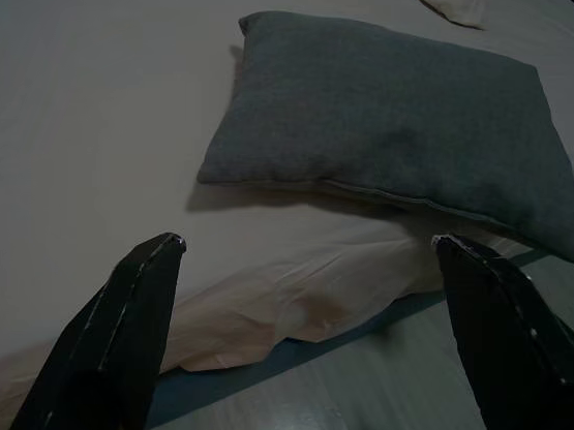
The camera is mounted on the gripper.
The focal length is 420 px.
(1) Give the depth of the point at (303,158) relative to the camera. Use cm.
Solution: 38.5 cm
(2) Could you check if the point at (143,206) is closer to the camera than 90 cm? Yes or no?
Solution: yes
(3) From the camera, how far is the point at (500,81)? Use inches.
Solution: 18.5 in
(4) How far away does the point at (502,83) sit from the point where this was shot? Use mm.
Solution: 470 mm
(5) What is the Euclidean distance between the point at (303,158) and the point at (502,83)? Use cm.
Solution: 26.0 cm
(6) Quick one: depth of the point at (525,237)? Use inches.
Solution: 16.9 in
